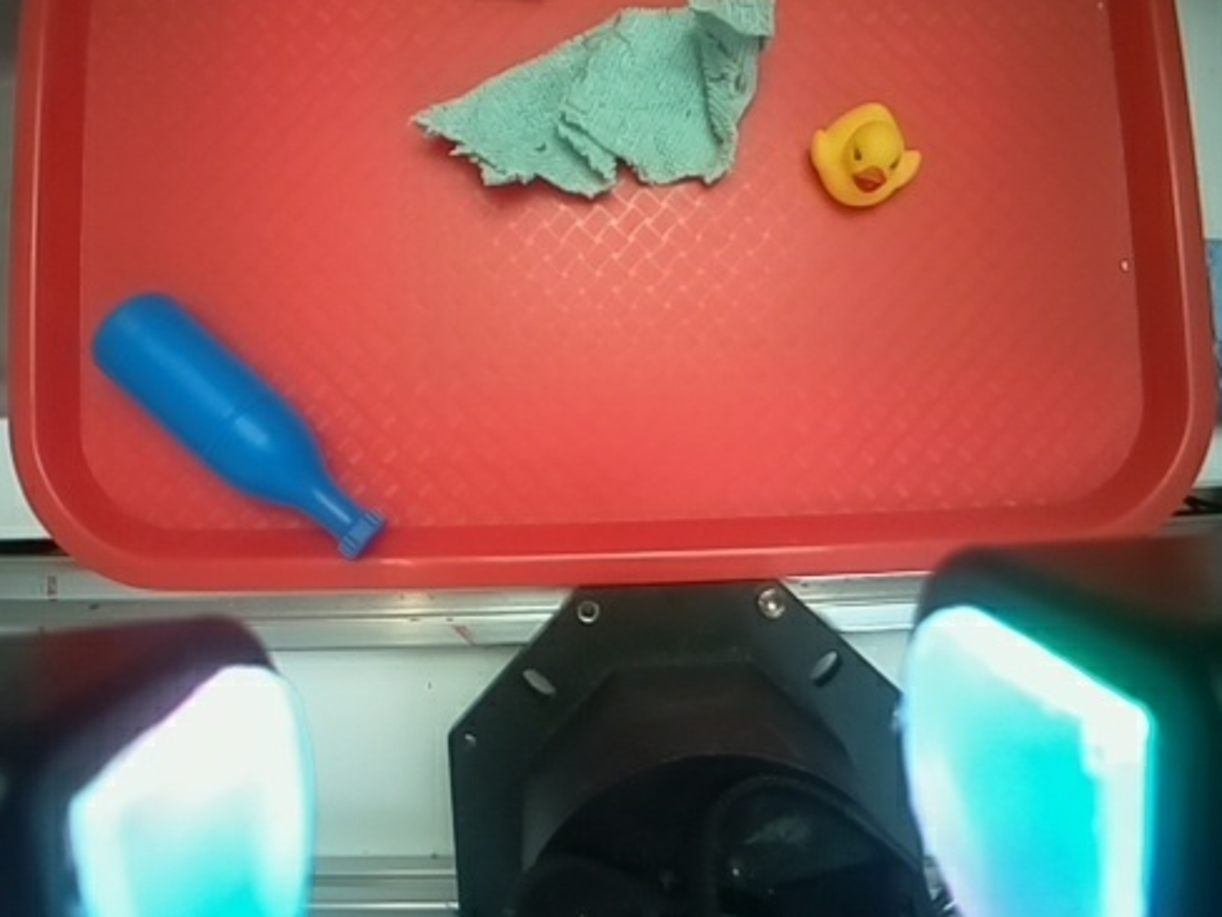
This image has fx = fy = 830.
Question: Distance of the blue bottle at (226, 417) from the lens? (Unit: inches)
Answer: It's about 10.1 inches away.

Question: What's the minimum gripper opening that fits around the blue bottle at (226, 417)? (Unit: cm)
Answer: That'd be about 3.1 centimeters.

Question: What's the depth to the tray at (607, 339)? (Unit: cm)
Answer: 28.2 centimeters from the camera.

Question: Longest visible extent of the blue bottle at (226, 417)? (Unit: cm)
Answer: About 11.2 centimeters.

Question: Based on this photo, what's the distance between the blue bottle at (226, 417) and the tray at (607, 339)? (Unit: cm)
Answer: Just about 12.5 centimeters.

